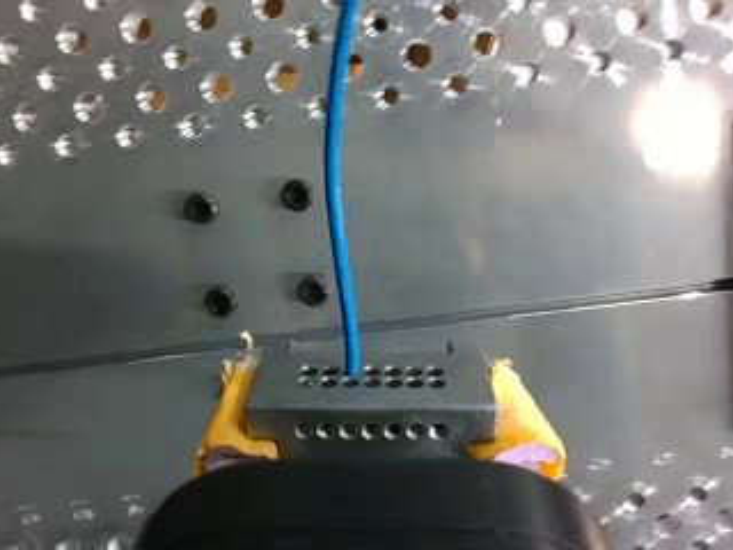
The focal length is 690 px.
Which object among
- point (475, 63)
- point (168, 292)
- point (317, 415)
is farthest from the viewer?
point (168, 292)

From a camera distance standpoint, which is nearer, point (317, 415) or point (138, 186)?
point (317, 415)

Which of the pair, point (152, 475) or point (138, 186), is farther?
point (152, 475)

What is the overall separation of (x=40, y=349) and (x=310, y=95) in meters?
0.124

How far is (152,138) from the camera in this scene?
0.212m

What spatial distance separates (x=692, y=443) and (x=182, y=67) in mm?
198

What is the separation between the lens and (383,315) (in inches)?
8.64

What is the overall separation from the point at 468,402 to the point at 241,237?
12.7 cm

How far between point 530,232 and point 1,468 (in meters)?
0.198

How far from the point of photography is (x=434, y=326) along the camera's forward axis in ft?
0.719

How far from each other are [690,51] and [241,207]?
0.137 meters

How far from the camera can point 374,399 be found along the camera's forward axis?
0.356 feet

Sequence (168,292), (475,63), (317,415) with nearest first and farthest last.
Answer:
1. (317,415)
2. (475,63)
3. (168,292)

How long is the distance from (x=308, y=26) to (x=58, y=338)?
129 millimetres

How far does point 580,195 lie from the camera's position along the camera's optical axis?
0.681 feet

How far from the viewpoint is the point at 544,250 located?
0.212 metres

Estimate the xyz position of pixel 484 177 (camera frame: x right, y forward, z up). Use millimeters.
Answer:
(35, 208, 29)

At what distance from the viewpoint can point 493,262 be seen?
0.214 meters

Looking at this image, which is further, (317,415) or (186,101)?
(186,101)

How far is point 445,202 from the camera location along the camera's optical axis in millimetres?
211

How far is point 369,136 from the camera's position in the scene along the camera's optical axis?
8.18 inches

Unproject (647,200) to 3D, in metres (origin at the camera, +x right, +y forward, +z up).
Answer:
(0.083, 0.207, 0.022)

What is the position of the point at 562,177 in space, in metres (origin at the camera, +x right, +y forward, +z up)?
(0.058, 0.207, 0.029)
